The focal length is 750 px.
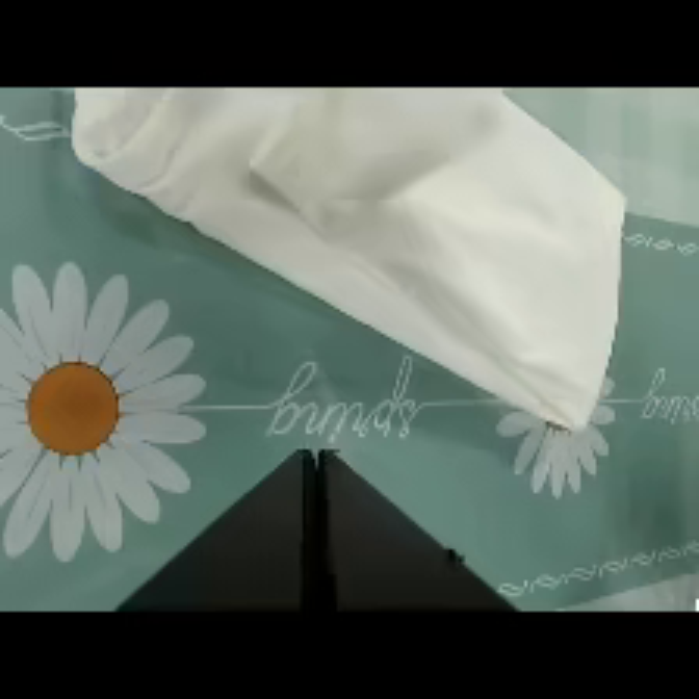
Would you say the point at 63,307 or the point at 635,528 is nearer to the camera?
the point at 63,307

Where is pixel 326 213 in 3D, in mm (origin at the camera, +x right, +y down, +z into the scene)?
(0, -73, 370)

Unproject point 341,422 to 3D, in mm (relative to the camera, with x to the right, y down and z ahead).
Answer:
(8, 32, 389)

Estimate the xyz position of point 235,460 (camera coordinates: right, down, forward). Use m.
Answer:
(-0.042, 0.046, 0.353)

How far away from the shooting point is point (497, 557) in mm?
449

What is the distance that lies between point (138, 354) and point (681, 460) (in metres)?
0.43

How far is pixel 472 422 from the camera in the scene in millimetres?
443

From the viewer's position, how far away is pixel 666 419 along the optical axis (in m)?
0.56

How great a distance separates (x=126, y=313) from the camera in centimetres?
32.7

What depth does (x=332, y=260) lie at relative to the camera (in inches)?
14.92

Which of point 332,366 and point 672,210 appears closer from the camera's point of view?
point 332,366

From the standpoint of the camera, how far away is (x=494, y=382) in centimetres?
41.8

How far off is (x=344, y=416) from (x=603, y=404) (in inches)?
8.70

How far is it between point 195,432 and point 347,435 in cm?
8.6

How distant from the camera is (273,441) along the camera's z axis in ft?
1.20

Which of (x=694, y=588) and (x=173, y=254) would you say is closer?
(x=173, y=254)

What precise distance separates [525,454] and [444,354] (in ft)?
0.34

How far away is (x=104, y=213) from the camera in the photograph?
323mm

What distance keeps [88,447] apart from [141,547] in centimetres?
5.0

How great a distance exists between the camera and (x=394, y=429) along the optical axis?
0.41 metres

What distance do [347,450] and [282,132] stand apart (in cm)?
16.3
